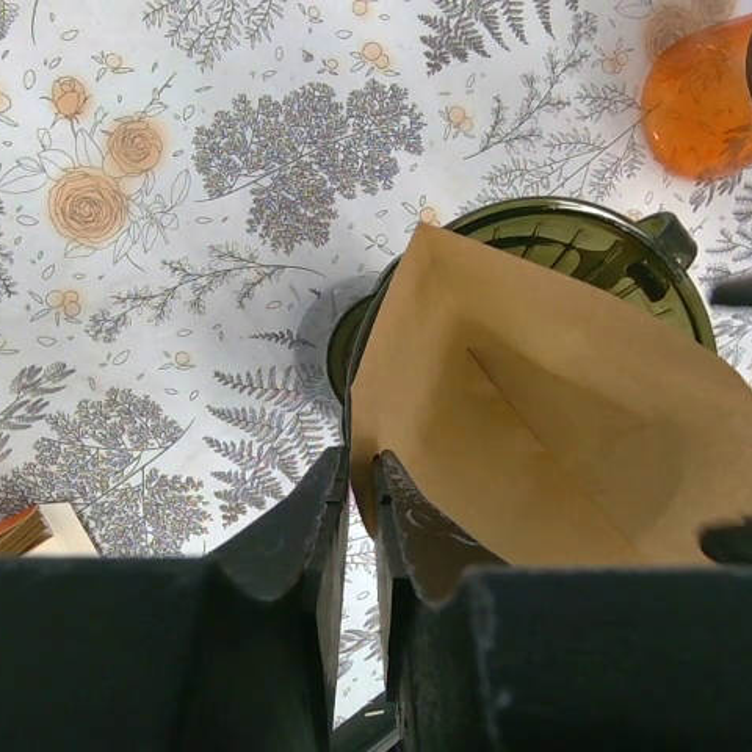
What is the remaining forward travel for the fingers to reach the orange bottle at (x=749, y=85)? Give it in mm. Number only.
238
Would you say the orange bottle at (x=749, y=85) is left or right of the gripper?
right
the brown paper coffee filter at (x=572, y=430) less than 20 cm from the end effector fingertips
yes
